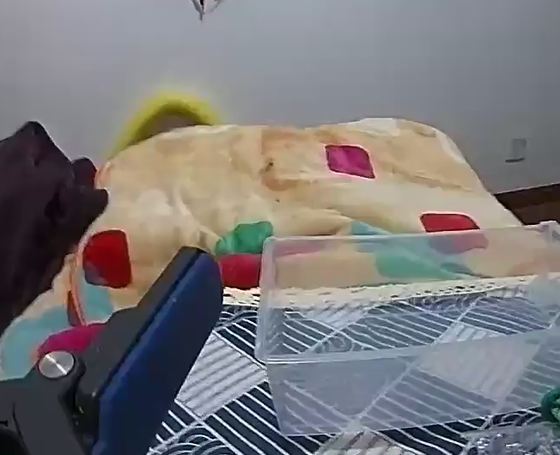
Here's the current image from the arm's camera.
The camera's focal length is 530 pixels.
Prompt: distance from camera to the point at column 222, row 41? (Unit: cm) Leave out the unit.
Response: 160

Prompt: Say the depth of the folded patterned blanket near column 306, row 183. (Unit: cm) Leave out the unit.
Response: 87

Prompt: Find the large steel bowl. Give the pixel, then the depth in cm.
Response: not in the image

